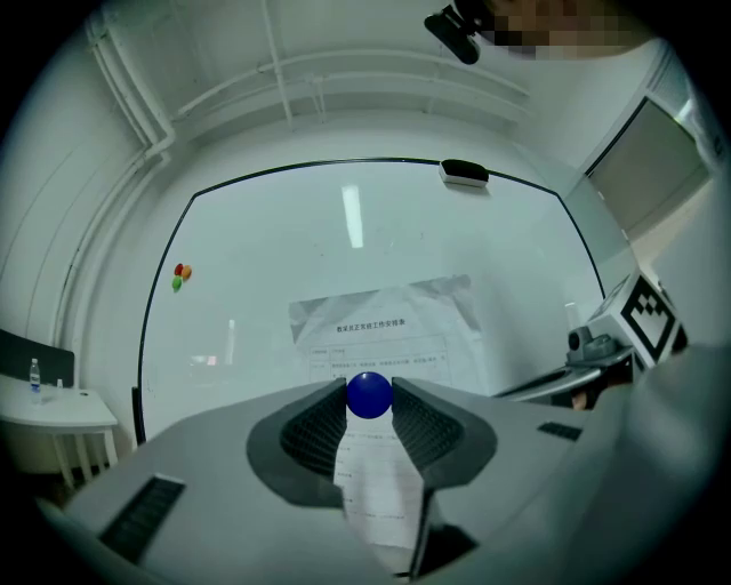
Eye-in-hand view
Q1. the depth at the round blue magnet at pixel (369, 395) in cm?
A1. The photo places the round blue magnet at pixel (369, 395) at a depth of 11 centimetres.

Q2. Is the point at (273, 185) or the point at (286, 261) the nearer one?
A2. Of the point at (273, 185) and the point at (286, 261), nearest the camera position is the point at (286, 261).

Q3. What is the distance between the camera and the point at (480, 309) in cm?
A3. Seen from the camera, the point at (480, 309) lies at a depth of 23 centimetres.

